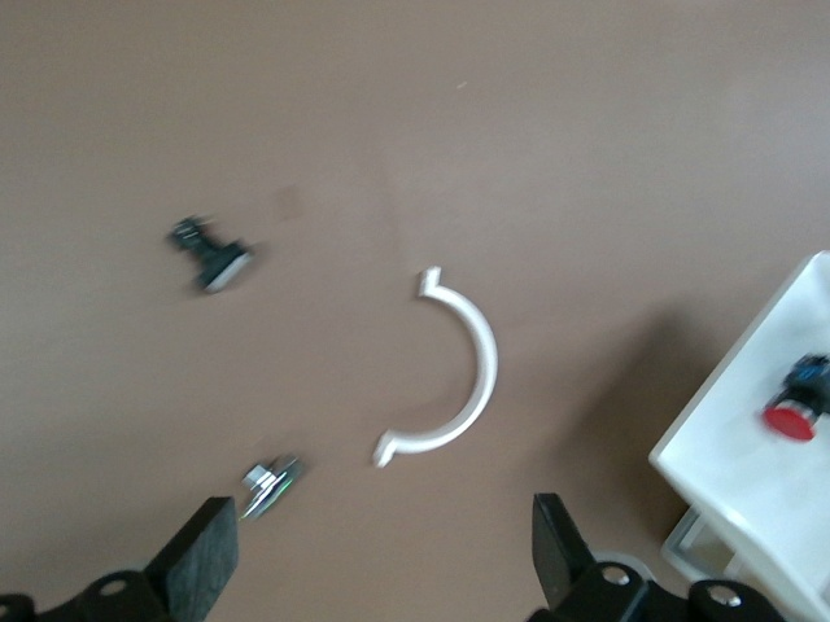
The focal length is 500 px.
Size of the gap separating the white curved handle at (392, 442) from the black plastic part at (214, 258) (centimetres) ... 16
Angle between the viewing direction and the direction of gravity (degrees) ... 15
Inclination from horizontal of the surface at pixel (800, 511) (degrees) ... 17
